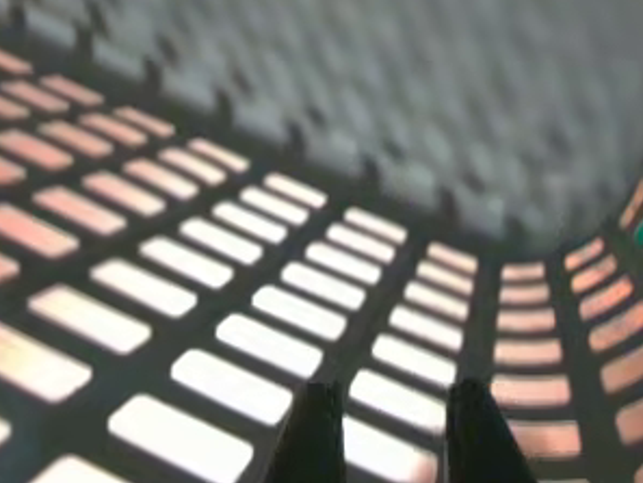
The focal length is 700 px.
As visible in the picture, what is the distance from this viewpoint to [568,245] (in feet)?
0.956

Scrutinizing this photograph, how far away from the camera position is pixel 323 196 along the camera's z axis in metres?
0.294

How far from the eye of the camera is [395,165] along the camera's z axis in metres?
0.305

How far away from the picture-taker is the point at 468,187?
299 millimetres

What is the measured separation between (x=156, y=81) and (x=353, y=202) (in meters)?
0.110

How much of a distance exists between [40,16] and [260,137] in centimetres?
12.1

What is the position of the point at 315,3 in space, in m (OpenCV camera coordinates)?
(-0.002, -0.104, 0.301)

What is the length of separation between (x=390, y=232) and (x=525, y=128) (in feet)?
0.237

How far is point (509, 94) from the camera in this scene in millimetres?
286

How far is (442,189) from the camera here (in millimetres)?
302

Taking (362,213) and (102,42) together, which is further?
(102,42)

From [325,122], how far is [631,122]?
131 mm

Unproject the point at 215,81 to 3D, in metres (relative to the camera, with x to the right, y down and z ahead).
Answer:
(-0.047, -0.073, 0.321)

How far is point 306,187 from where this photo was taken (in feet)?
0.975

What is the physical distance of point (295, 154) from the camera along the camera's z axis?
31.6 centimetres
